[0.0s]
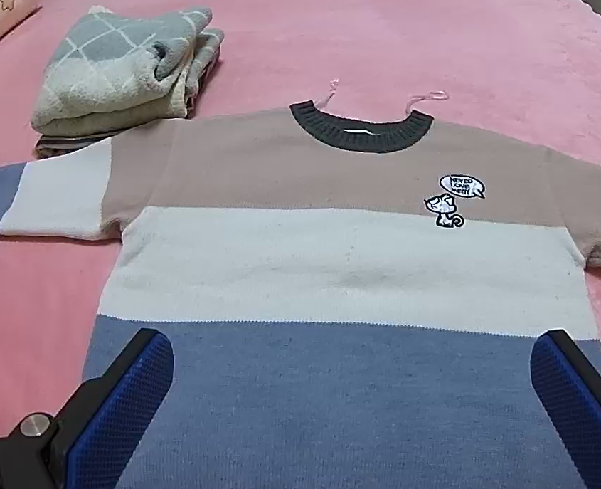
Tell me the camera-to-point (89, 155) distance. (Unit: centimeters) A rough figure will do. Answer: 51
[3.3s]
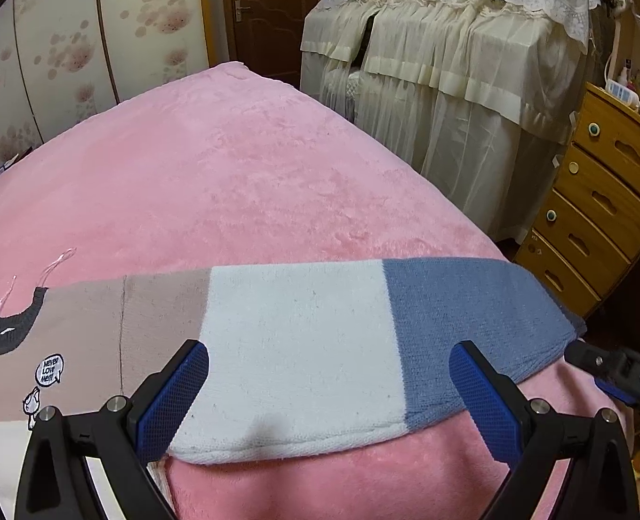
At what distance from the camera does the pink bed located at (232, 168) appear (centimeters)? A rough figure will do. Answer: 37
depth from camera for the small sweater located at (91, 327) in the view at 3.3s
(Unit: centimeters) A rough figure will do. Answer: 20
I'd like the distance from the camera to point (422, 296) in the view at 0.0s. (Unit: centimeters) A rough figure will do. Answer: 37
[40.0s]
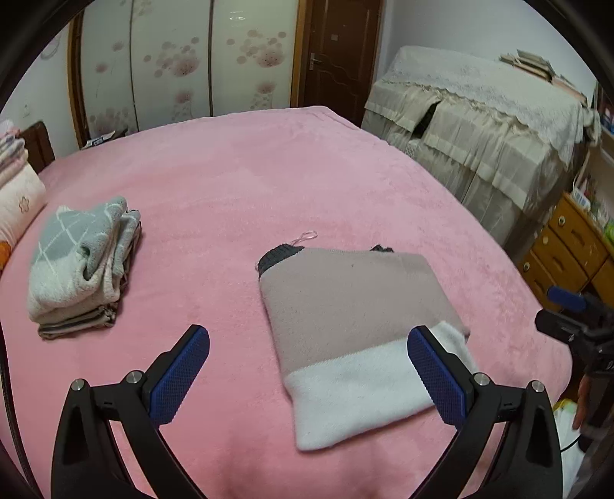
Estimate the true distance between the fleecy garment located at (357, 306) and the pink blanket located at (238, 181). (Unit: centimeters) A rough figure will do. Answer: 45
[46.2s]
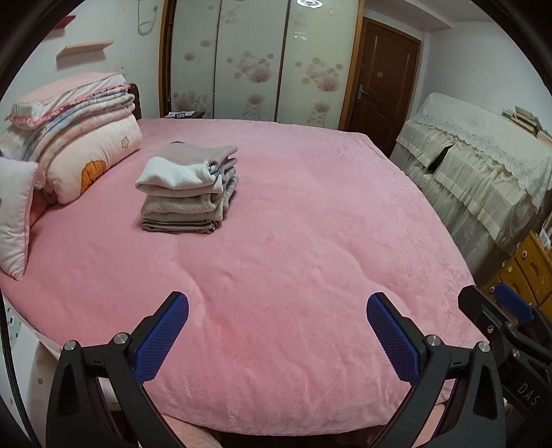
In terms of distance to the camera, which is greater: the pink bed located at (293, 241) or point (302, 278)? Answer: pink bed located at (293, 241)
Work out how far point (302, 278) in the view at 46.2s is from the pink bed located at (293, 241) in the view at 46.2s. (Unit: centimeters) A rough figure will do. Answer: 12
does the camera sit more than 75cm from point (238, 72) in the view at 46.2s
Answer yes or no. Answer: Yes
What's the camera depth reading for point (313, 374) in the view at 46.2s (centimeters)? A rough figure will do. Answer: 30
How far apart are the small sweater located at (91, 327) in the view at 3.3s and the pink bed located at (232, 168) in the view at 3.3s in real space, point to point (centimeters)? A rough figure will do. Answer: 27
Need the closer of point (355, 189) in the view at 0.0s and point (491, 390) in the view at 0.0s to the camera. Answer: point (491, 390) in the view at 0.0s
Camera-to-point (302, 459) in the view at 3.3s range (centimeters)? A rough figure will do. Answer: 15
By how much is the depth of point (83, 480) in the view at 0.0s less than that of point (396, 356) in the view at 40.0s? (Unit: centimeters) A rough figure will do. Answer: 17
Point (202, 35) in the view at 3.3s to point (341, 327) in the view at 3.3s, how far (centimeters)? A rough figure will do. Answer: 214
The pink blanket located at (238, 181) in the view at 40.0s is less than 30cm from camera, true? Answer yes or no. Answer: No
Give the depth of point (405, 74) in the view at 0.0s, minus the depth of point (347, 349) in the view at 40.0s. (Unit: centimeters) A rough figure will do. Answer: 35
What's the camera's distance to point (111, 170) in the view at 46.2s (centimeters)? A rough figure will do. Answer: 77
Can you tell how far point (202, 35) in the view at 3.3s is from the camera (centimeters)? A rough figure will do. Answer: 141
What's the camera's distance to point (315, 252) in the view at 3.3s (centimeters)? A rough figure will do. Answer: 26
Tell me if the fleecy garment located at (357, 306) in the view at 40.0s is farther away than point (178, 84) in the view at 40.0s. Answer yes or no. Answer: No
